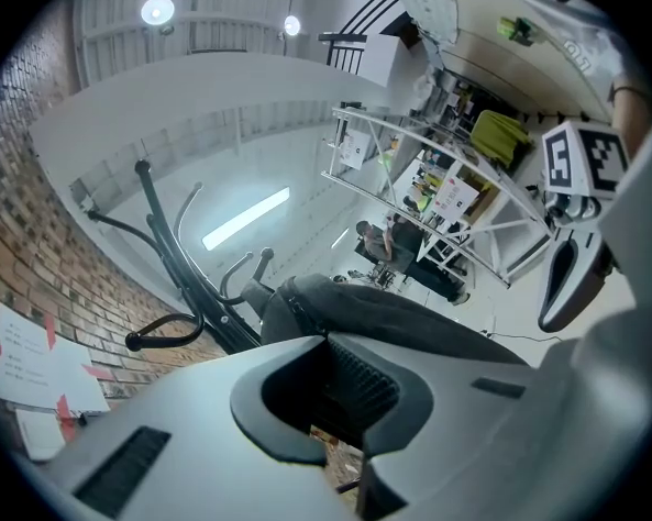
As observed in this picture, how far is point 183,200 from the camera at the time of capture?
1.16m

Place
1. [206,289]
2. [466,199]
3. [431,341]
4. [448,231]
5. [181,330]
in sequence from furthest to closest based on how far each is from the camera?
1. [448,231]
2. [181,330]
3. [466,199]
4. [206,289]
5. [431,341]

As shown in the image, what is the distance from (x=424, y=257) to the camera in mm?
1851

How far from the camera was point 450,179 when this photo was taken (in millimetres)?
858

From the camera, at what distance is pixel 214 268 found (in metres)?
1.98

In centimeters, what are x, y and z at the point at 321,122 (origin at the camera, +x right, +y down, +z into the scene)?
(-5.6, -202.9, 199.6)

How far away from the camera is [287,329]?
0.441ft

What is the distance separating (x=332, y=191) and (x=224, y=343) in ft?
12.54

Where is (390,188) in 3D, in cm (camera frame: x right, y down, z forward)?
(49.6, -54.6, 115.3)

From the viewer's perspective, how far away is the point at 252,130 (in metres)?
1.31

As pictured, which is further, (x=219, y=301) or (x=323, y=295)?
(x=219, y=301)

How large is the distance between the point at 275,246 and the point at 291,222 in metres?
0.55

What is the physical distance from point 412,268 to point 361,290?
1931 millimetres

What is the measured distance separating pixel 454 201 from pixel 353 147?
0.84 meters

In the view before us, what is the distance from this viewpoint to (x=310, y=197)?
303.5 cm

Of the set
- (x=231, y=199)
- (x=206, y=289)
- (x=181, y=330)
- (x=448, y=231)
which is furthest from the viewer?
(x=231, y=199)

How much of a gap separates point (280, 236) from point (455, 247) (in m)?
2.64

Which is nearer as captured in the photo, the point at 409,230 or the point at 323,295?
the point at 323,295

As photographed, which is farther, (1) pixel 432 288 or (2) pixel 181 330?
(1) pixel 432 288

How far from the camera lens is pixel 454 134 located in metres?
2.32

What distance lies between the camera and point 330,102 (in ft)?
6.05

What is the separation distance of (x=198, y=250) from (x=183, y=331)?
960 mm

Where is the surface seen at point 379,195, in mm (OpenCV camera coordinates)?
(454, -547, 1296)
